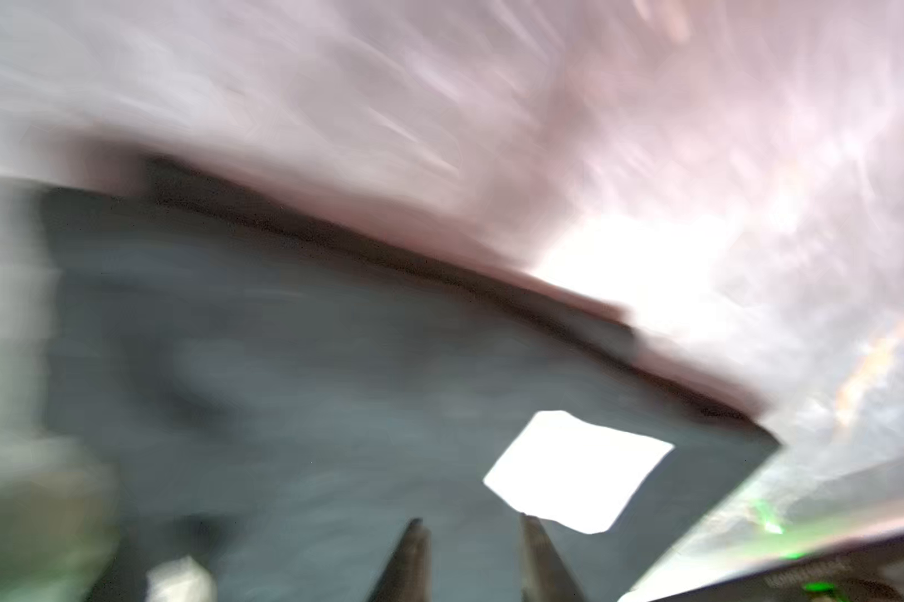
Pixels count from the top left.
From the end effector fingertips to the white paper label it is eight centimetres.
